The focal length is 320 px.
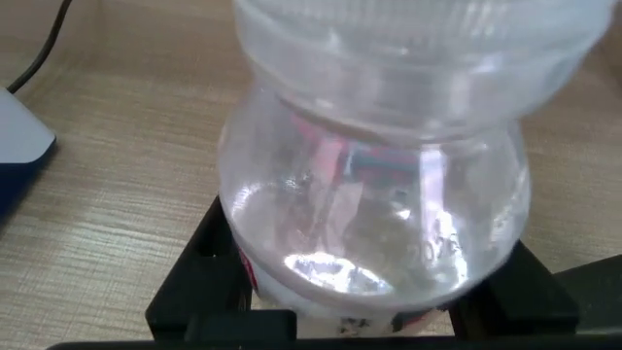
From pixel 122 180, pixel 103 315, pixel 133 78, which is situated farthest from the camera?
pixel 133 78

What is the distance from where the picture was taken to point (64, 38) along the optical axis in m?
0.288

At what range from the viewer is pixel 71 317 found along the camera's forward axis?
17.7cm

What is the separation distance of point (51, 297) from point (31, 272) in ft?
0.069

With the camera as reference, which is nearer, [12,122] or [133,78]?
[12,122]

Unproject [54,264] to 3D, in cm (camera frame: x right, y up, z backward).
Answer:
(-15.5, -5.6, -19.0)

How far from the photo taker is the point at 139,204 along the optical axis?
0.217 meters

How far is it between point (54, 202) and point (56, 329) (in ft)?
0.268

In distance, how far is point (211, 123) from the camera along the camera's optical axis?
0.260 metres

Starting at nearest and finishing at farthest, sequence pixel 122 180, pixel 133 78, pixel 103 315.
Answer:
pixel 103 315 → pixel 122 180 → pixel 133 78

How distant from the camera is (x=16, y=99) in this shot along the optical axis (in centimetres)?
19.5

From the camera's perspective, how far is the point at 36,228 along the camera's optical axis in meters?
0.199

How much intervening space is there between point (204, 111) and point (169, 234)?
109mm

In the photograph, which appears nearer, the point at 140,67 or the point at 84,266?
the point at 84,266

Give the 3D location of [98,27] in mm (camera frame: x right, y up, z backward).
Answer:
(-202, 139, -299)

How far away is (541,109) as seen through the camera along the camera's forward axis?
1.019 ft

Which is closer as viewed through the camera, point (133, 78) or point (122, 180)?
point (122, 180)

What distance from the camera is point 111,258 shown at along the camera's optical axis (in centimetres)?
19.6

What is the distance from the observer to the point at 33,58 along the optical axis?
271 millimetres

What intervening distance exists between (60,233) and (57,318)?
52 millimetres

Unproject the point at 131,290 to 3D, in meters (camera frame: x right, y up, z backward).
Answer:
(-0.107, -0.070, -0.189)

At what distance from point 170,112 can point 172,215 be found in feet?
0.305

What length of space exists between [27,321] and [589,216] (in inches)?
15.52
